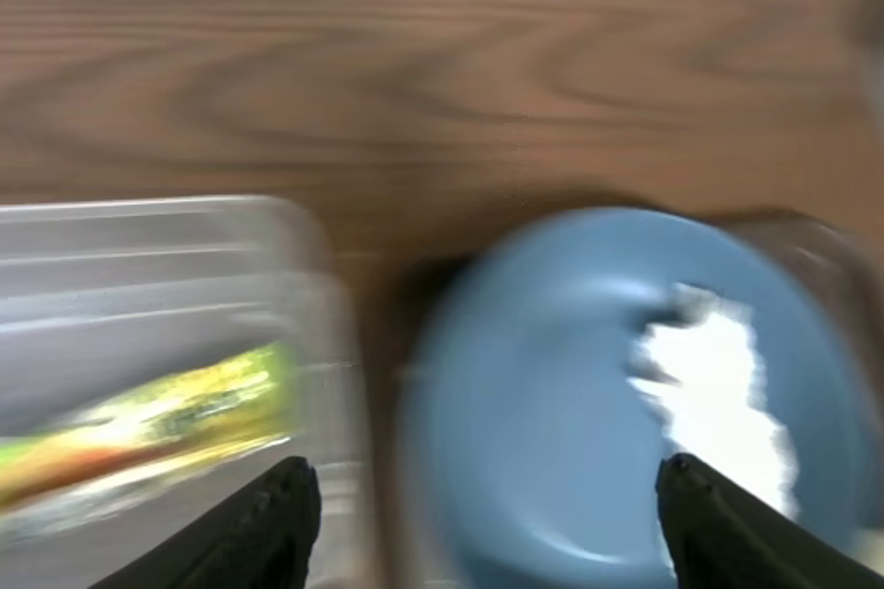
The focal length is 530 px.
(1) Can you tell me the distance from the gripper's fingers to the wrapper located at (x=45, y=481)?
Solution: 19.9 centimeters
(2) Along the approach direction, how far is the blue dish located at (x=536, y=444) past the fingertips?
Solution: 12.9 centimeters
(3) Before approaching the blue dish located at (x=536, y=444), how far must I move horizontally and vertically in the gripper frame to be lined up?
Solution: right by 2.6 centimeters; down by 10.6 centimeters
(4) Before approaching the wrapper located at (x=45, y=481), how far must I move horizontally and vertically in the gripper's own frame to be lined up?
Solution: left by 16.6 centimeters; down by 7.9 centimeters
